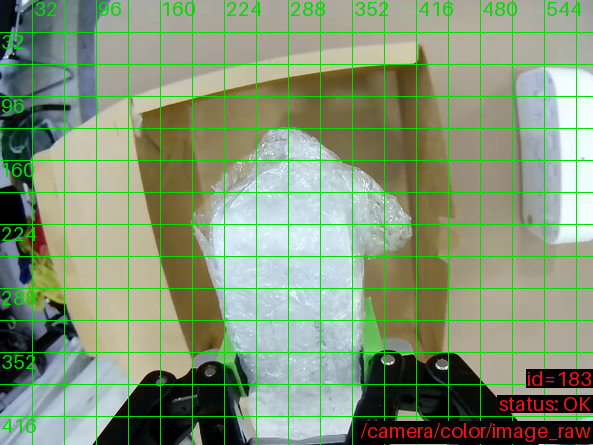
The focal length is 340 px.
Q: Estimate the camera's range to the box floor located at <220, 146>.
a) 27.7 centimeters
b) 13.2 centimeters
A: a
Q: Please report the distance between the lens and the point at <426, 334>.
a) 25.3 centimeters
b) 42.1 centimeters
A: a
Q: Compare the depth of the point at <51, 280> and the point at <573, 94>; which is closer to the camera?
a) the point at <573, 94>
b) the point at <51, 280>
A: a
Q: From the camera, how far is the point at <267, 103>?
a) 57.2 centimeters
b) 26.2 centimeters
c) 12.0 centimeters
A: b
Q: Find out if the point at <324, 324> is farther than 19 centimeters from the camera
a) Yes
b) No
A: b
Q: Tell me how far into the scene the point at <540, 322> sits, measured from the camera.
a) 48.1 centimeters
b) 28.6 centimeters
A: b
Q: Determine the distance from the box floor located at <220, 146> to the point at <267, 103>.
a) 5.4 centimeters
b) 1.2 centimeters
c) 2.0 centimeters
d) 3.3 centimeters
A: a
